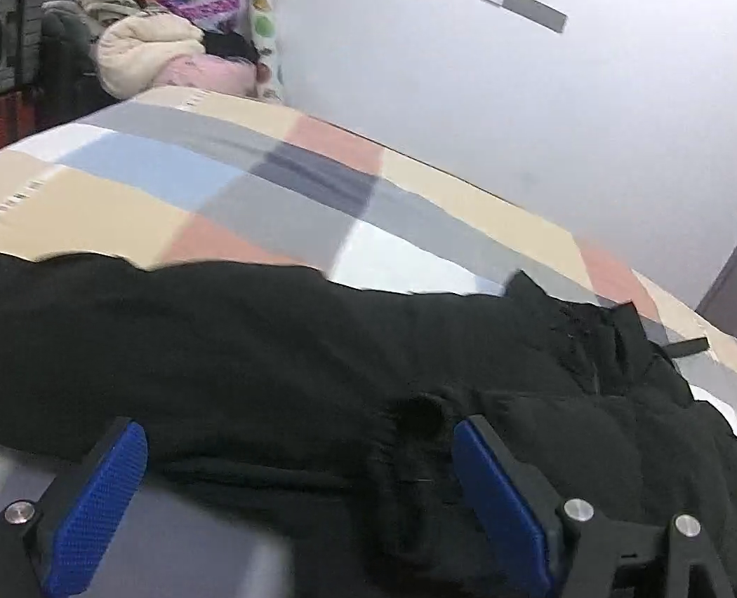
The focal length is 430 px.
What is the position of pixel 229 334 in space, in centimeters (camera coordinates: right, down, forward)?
(-8.4, 2.2, 25.2)

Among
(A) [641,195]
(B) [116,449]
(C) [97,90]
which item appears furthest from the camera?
(A) [641,195]

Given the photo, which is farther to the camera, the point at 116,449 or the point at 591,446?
the point at 591,446

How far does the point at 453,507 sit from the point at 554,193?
1727mm

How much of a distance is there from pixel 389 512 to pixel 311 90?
1773 millimetres

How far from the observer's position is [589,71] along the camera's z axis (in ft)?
4.464

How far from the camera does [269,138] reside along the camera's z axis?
719mm

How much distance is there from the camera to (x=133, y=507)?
0.702ft

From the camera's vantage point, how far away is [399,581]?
202 millimetres

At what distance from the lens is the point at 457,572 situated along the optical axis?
20.3cm

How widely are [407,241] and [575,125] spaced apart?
4.487 feet

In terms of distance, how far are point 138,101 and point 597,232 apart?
1799 millimetres

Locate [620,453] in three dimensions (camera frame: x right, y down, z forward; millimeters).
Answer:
(163, 95, 226)

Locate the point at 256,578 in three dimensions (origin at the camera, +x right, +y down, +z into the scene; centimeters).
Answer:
(-6.0, 16.8, 21.1)

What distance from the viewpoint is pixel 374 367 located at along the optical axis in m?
0.295

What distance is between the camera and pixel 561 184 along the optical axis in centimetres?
165.1

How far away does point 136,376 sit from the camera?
0.216m

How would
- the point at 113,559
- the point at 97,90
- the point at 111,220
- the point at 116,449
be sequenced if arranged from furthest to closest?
the point at 97,90 → the point at 111,220 → the point at 113,559 → the point at 116,449

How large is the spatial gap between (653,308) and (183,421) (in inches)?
33.40

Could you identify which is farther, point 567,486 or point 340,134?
point 340,134

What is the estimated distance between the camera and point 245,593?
20.2cm

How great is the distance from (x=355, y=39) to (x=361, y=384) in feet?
5.387

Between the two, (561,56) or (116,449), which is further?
(561,56)
